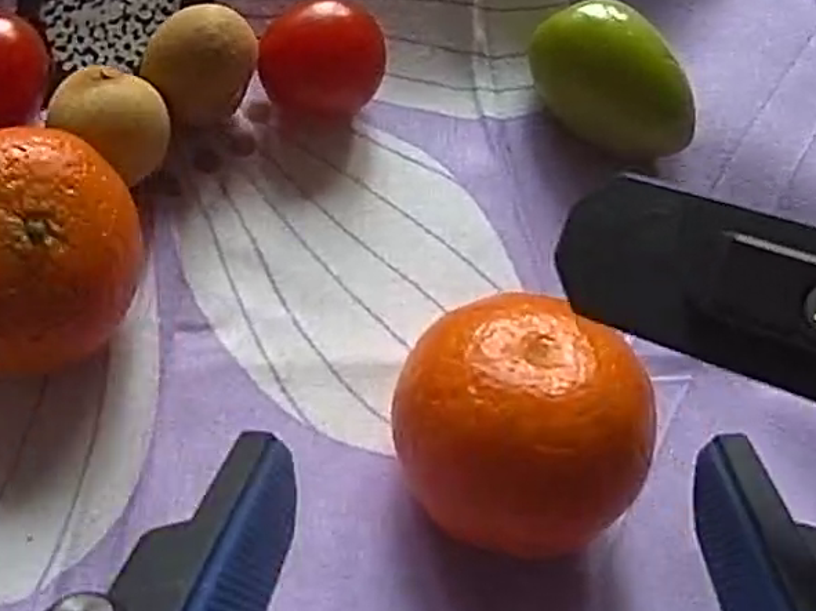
Swinging the camera left or right: which one points it more at the green fruit at (x=608, y=73)?
[1] right
[2] left
Answer: 1
For a grab at the centre of this view, which way would the grab be too far relative to the green fruit at (x=608, y=73), right or left?
[1] right
[2] left
Answer: 2
